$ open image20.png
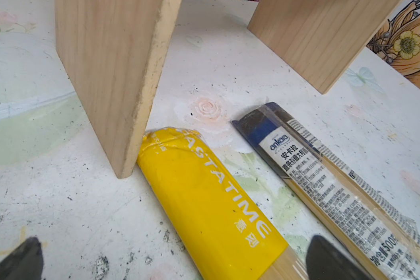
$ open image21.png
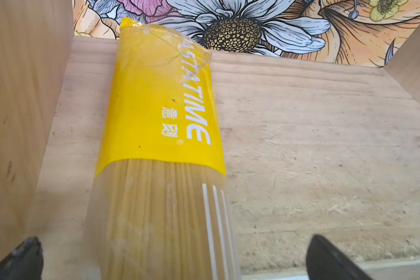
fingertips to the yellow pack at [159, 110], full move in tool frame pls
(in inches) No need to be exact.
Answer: 0 to the left, 0 up, 3 forward
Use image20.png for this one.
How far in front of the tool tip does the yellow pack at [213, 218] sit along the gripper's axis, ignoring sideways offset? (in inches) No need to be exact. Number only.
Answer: 4
